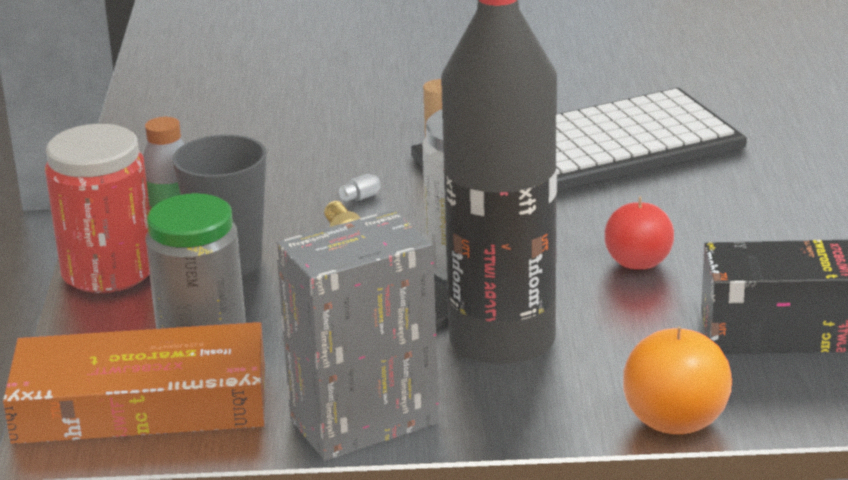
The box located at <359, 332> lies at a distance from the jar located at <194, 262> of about 0.2 meters.
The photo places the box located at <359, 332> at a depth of 1.3 meters.
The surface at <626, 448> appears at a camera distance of 1.3 meters.
